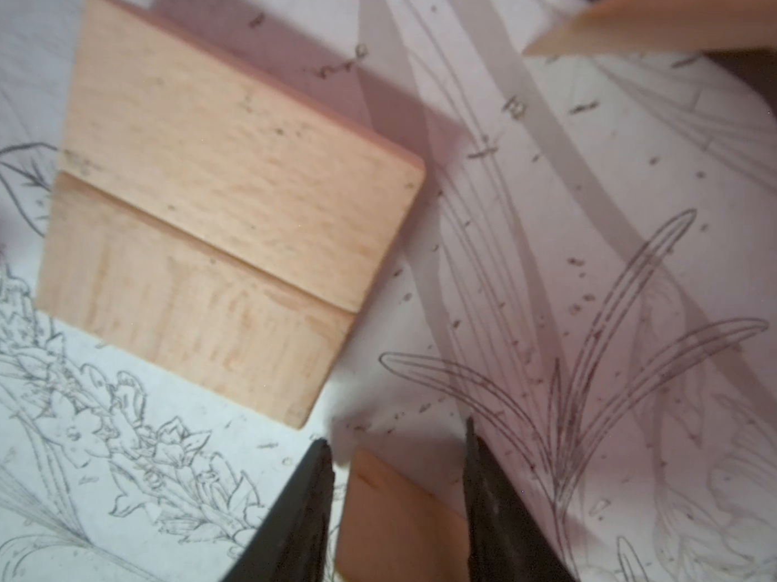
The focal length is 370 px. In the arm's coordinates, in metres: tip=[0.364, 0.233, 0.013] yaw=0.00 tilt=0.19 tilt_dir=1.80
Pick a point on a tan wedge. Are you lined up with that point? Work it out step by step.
Tan wedge: at (398, 522)
Spot straight below the gripper: (400, 450)
Gap right in the image ≈ 0.000 m
Gap up in the image ≈ -0.008 m
Image right, in the arm's axes = (cos(yaw), sin(yaw)) = (cos(0.00), sin(0.00)) = (1.000, 0.000)
Image up, in the arm's axes = (-sin(yaw), cos(yaw)) = (0.000, 1.000)
Move = gap right · image right + gap up · image up = 0.000 · (1.000, 0.000) + (-0.008) · (0.000, 1.000) = (0.000, -0.008) m
New position = tip + move = (0.364, 0.233) + (0.000, -0.008) = (0.364, 0.225) m
Length of the move = √(0.000² + (-0.008)²) = 0.008 m
Lined up (within 0.02 m)? 0.008 < 0.02, so yes
